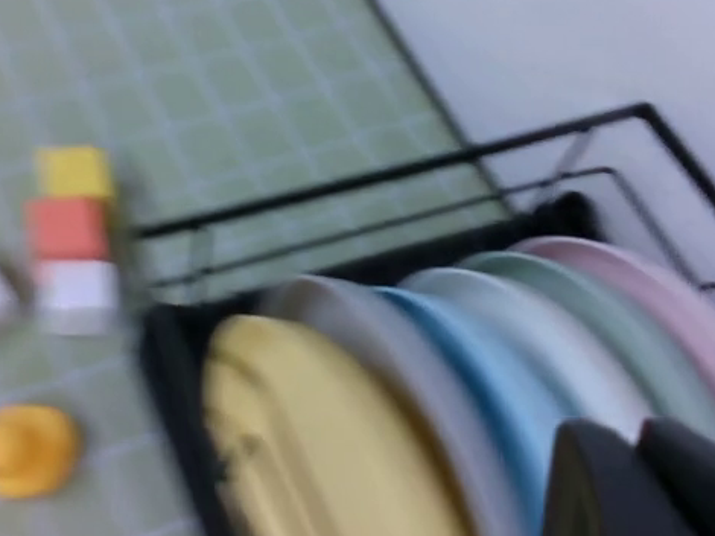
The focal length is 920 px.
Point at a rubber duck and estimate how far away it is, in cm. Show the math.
Position in the image: (22, 453)
Edges: (20, 405), (20, 497)
Apparent size = 497 - 405 = 92 px
True size: about 4.7 cm
Depth = focal length * true size / apparent size = 920 * 4.7 / 92 = 47.0 cm
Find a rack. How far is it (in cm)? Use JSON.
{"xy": [548, 204], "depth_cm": 57.3}
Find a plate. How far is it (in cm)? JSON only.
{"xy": [335, 308], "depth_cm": 37.6}
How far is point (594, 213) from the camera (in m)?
0.562
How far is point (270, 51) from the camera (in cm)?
64.9
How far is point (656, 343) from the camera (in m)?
0.346
